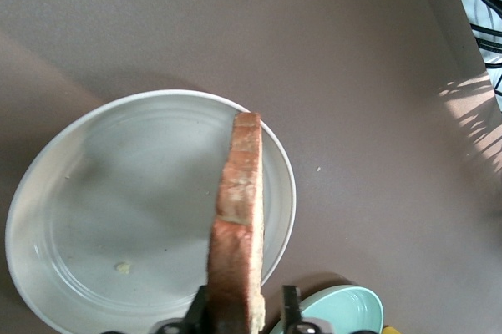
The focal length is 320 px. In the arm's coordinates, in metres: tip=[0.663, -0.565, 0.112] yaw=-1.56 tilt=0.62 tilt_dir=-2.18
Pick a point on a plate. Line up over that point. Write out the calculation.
Plate: at (99, 194)
Going straight down, the gripper lands at: (247, 303)
Error right in the picture ≈ -0.053 m
Error up in the picture ≈ 0.028 m
Picture right, in the arm's axes = (cos(yaw), sin(yaw)) = (cos(-1.56), sin(-1.56)) = (0.011, -1.000)
Picture up, in the arm's axes = (-sin(yaw), cos(yaw)) = (1.000, 0.011)
Move = error right × picture right + error up × picture up = -0.053 × (0.011, -1.000) + 0.028 × (1.000, 0.011) = (0.027, 0.053) m
Goal = tip + move = (0.663, -0.565) + (0.027, 0.053) = (0.690, -0.512) m
Length of the move = √(0.027² + 0.053²) = 0.059 m
Lined up already (within 0.02 m)? 0.059 ≥ 0.02, so no
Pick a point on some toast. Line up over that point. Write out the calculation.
Toast: at (236, 229)
Going straight down, the gripper lands at: (247, 303)
Error right in the picture ≈ -0.011 m
Error up in the picture ≈ 0.059 m
Picture right, in the arm's axes = (cos(yaw), sin(yaw)) = (cos(-1.56), sin(-1.56)) = (0.011, -1.000)
Picture up, in the arm's axes = (-sin(yaw), cos(yaw)) = (1.000, 0.011)
Move = error right × picture right + error up × picture up = -0.011 × (0.011, -1.000) + 0.059 × (1.000, 0.011) = (0.059, 0.012) m
Goal = tip + move = (0.663, -0.565) + (0.059, 0.012) = (0.722, -0.553) m
Length of the move = √(0.059² + 0.012²) = 0.060 m
Lined up already (within 0.02 m)? 0.060 ≥ 0.02, so no
